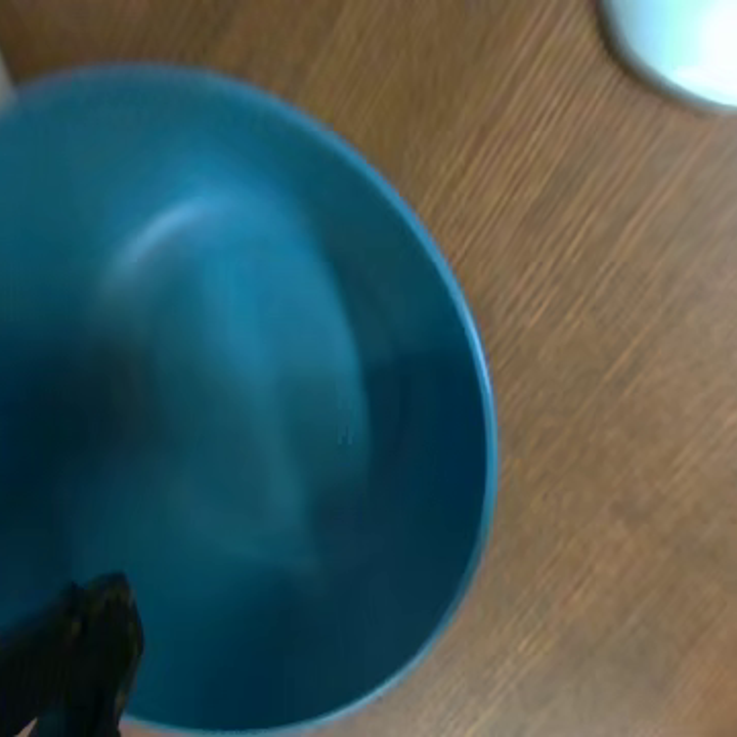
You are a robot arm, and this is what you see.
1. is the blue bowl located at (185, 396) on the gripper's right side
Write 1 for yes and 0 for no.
0
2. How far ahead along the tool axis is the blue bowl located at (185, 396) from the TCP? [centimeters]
Roughly 12.8 centimeters ahead of the tips.
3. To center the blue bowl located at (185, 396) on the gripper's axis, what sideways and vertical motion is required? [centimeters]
It's 9.4 centimeters left and 3.2 centimeters down.
